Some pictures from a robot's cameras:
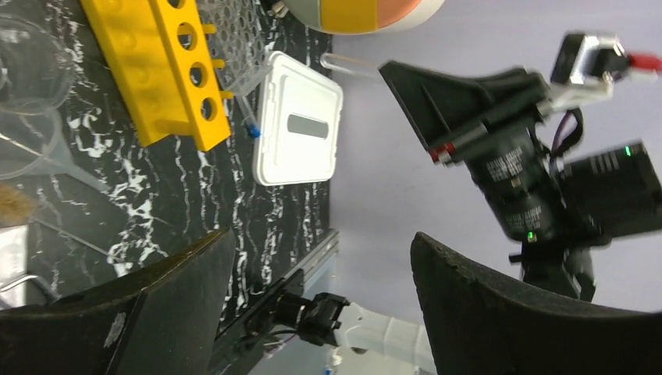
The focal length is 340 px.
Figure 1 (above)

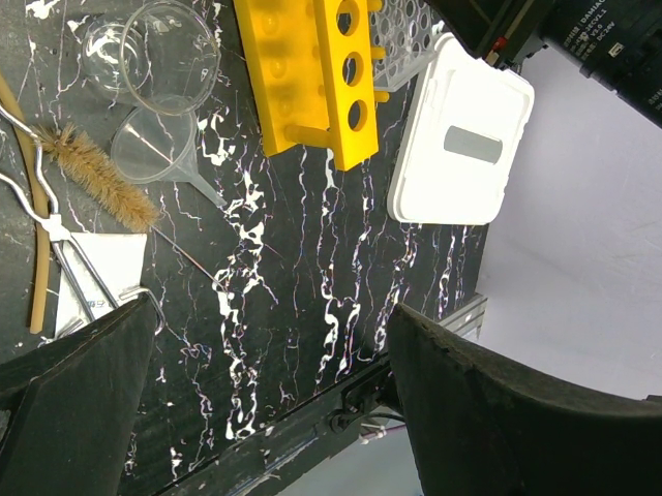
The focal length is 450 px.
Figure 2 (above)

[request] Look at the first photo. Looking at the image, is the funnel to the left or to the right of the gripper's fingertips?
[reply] Left.
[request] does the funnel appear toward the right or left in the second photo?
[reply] Left.
